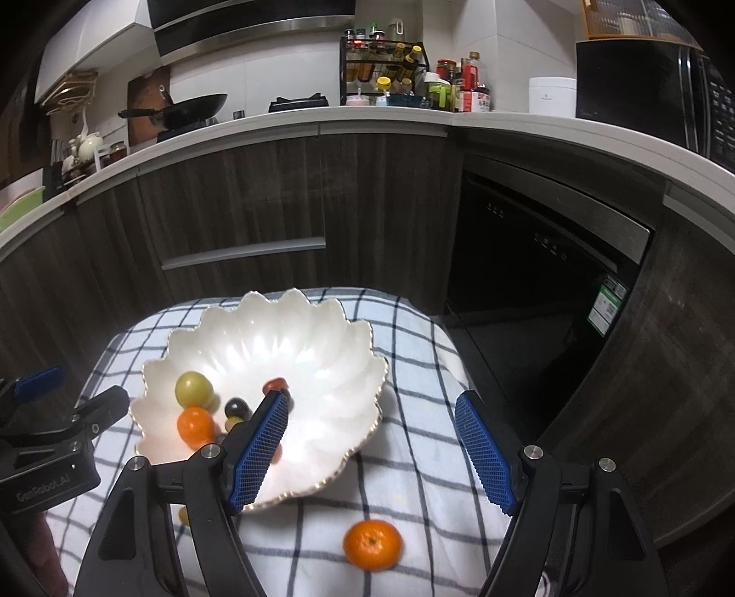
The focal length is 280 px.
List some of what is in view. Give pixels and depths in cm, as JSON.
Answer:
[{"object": "loose tangerine", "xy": [372, 544], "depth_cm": 15.8}, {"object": "checked cloth", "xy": [414, 368], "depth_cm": 34.4}]

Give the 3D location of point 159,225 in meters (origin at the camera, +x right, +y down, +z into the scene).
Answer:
(-0.675, -0.292, 0.677)

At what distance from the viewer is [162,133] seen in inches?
25.69

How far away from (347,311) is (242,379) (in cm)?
19.0

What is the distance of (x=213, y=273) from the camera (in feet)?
2.67

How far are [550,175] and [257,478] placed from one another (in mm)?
548

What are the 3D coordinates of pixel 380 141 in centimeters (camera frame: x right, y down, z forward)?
(2.4, -48.0, 66.1)

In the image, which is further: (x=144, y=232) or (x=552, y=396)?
(x=144, y=232)

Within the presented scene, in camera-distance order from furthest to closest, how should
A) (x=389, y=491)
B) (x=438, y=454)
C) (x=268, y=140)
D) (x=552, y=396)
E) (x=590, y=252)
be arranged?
1. (x=268, y=140)
2. (x=552, y=396)
3. (x=590, y=252)
4. (x=438, y=454)
5. (x=389, y=491)

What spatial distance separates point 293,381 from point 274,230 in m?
0.59

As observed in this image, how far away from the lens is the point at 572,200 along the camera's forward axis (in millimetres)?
337

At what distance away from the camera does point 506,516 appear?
185 mm

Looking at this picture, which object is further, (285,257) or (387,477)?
(285,257)

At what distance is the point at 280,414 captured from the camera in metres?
0.11

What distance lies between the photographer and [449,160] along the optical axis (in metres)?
0.71

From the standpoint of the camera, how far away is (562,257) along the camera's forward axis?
390mm

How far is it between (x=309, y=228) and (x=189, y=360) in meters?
0.58

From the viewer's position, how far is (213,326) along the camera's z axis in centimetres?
33.9
